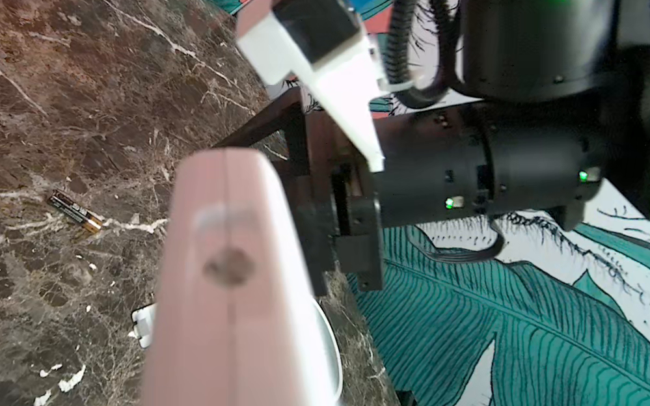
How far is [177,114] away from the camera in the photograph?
0.48 m

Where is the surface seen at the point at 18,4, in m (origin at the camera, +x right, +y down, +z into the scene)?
(-0.256, -0.155, 0.311)

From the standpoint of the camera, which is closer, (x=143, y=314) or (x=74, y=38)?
(x=143, y=314)

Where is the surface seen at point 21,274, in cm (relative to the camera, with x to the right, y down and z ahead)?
(-18.5, 4.2, 24.0)

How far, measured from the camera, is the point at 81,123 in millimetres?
331

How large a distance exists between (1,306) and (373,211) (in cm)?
21.1

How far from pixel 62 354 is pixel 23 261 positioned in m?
0.06

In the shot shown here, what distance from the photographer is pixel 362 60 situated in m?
0.19

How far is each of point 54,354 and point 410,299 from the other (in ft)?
2.13

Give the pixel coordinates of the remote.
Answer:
(235, 358)

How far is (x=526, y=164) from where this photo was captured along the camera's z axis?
22.8cm

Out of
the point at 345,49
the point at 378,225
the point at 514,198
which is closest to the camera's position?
the point at 345,49

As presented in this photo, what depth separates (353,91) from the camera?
0.632 ft

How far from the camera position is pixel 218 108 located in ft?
1.92

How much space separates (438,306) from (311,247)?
24.83 inches

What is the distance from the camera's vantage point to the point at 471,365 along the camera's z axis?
79.4cm

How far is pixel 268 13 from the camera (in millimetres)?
168

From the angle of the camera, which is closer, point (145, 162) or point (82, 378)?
point (82, 378)
